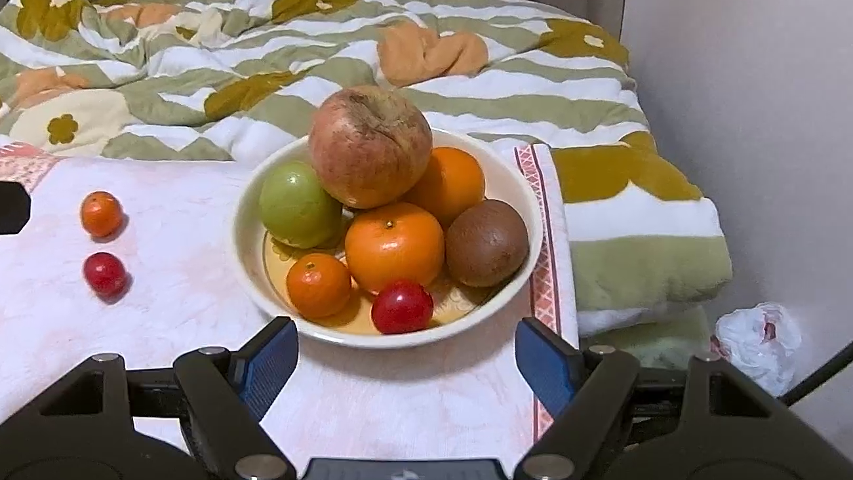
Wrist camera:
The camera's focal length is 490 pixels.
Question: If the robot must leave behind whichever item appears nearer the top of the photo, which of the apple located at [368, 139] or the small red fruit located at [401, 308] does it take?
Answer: the small red fruit

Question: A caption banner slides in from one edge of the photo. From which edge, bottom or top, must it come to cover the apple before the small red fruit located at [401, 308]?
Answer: top

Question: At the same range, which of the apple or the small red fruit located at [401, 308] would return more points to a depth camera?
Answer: the apple

